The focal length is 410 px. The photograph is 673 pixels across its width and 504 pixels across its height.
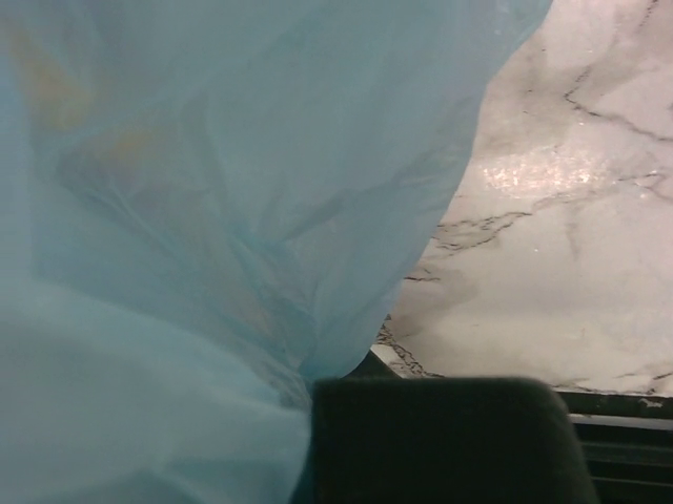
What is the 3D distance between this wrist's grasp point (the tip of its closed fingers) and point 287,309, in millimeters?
13

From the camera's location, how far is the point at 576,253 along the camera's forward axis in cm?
15.1

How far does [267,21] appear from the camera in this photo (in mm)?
136

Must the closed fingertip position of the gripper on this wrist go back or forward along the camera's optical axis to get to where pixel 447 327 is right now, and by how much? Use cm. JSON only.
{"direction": "forward", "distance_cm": 2.4}

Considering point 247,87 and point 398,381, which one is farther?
point 247,87

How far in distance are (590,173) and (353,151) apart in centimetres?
8.1

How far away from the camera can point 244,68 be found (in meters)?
0.14

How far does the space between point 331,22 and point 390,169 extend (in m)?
0.05

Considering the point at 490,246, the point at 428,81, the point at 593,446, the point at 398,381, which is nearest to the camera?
the point at 398,381

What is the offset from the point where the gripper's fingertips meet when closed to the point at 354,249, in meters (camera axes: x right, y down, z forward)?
(0.012, -0.022, 0.010)

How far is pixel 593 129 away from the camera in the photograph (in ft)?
0.44

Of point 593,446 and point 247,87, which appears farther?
point 593,446

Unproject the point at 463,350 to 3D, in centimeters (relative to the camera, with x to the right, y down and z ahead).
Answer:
(5.3, 4.1, 17.7)

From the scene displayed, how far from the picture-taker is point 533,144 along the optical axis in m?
0.14

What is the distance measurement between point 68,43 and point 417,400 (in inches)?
6.99

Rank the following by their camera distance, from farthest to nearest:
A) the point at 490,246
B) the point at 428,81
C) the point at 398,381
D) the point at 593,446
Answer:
the point at 593,446
the point at 490,246
the point at 428,81
the point at 398,381

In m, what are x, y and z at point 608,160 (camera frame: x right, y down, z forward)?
(0.089, -0.031, 0.136)

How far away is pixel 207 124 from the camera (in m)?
0.15

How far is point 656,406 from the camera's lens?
0.17 meters

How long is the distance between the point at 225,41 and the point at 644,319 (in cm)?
18.5

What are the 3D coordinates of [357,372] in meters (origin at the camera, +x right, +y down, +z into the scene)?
(0.004, 0.024, 0.083)

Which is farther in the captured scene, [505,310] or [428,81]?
[505,310]

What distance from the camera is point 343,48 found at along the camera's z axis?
13.5 centimetres

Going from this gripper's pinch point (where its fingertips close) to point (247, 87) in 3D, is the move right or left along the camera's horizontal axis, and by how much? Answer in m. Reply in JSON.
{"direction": "left", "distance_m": 0.027}

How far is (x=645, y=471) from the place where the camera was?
18.6 centimetres

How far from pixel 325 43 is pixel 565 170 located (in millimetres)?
92

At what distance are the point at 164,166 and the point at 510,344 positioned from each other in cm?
15.6
